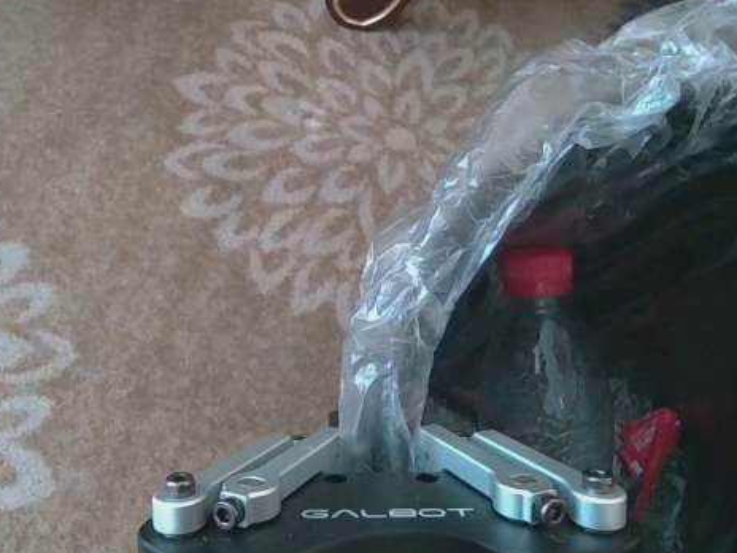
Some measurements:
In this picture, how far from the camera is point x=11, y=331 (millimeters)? 477 mm.
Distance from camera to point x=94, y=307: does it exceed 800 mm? Nope.
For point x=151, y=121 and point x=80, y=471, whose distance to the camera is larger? Point x=151, y=121.
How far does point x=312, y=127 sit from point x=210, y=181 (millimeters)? 120 mm.
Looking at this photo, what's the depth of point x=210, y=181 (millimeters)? 573 mm.
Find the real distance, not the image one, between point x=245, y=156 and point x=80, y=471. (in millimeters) 311 mm.
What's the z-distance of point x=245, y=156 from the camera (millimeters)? 593 mm.
